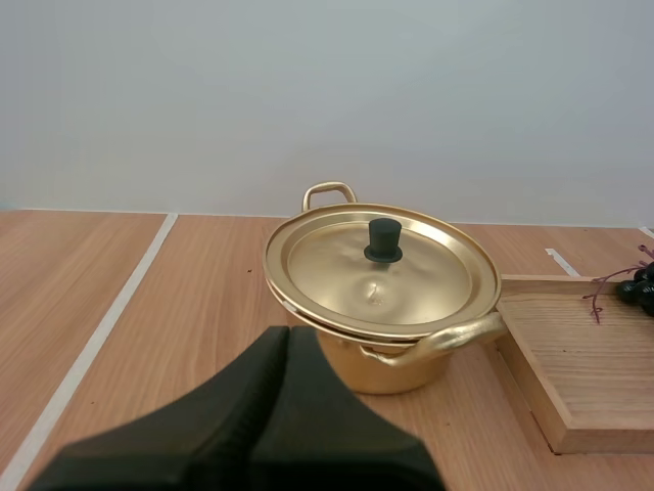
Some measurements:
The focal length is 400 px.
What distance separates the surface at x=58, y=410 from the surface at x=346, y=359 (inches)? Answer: The distance from the surface at x=58, y=410 to the surface at x=346, y=359 is 7.3 inches.
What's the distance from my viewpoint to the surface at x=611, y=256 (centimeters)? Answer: The camera is separated from the surface at x=611, y=256 by 46.2 centimeters.
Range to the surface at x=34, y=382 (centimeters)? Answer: The surface at x=34, y=382 appears at a camera distance of 26.9 centimeters.
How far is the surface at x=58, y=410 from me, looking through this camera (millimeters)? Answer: From the lens, the surface at x=58, y=410 is about 252 millimeters away.
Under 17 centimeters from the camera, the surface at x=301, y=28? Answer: Nope.
